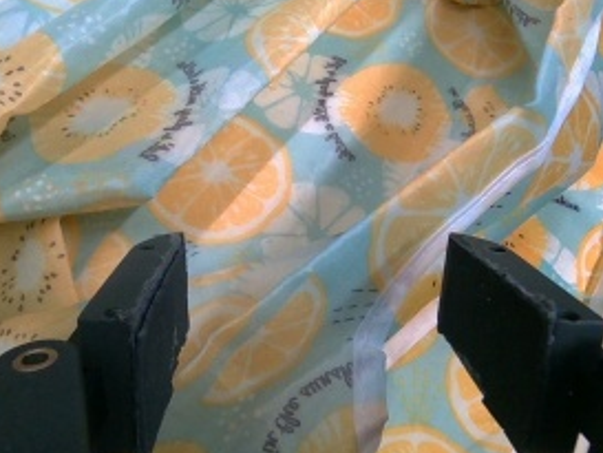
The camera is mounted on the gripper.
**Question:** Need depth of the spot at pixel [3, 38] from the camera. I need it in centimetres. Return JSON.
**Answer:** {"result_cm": 14.2}

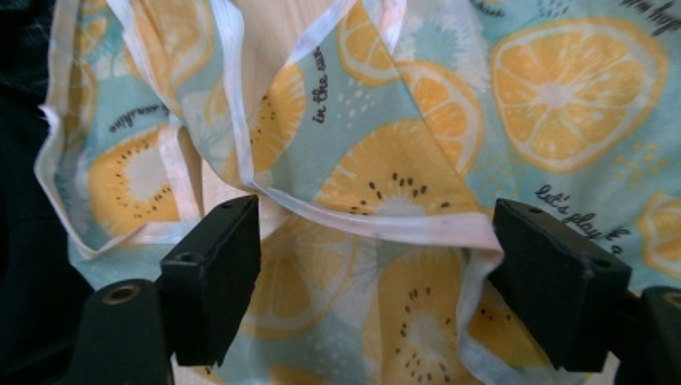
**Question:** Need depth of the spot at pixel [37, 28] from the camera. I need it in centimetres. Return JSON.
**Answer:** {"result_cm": 20.6}

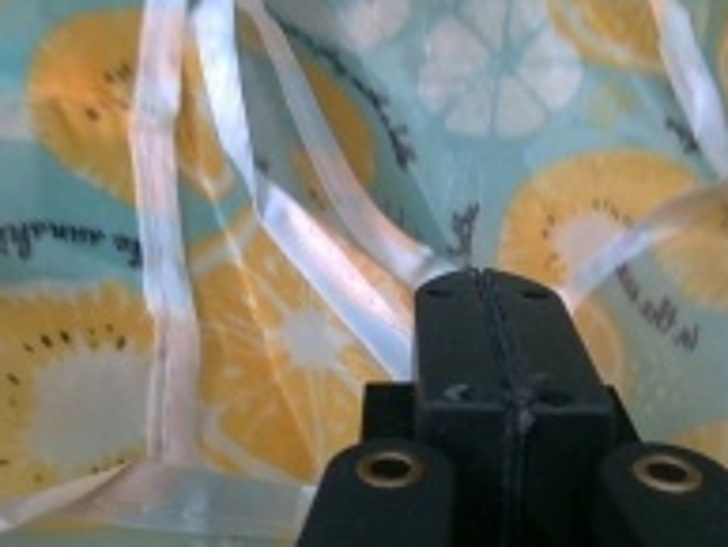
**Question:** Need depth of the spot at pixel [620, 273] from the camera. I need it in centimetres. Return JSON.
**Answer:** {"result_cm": 15.6}

